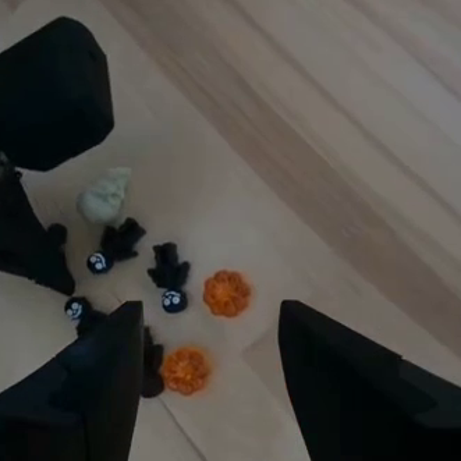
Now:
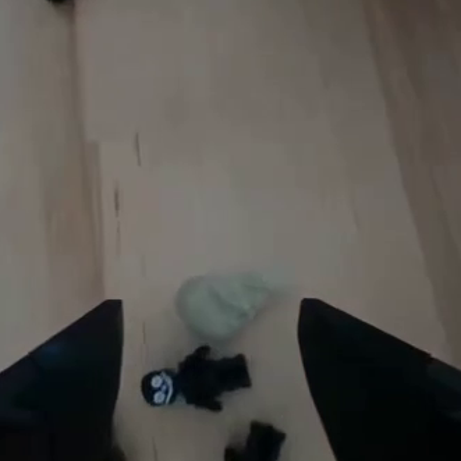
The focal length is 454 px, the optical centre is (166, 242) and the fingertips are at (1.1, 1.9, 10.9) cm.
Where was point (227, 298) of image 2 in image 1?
[102, 192]
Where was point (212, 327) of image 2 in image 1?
[105, 214]
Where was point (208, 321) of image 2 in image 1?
[100, 212]
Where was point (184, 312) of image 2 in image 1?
[85, 215]
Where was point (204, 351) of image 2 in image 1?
[109, 229]
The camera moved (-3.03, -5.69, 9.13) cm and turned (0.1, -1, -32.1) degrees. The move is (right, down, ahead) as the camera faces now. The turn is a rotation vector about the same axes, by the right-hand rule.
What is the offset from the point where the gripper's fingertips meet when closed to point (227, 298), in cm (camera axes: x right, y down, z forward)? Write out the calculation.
Match in image 1: (102, 192)
Lens distortion: small
Corrected for the turn = (102, 192) rotated by (-0.1, 1, 32.1) degrees = (146, 169)
Disparity in y = 169 - 298 = -129 px
Pixels from centre = 169 - 242 = -73 px
Depth = (focal length * move down - pixels from centre * move ahead) / disparity = (454 * (-5.69) - (-73) * 9.13) / (-129) = (-2583.26 - (-666.49)) / (-129) = -1916.77 / (-129) = 14.9 cm
Right of the camera = (x - centre x) * depth / focal length = (227 - 166) * 14.9 / 454 = 2.0 cm
Down from the camera = (y - centre y) * depth / focal length = (298 - 242) * 14.9 / 454 = 1.8 cm
Offset = (right, down, depth) - fingertips = (2.0, 1.8, 14.9) - (1.1, 1.9, 10.9) = (0.9, -0.1, 4.0) cm
If I closed now, would that point be between the fingertips? no
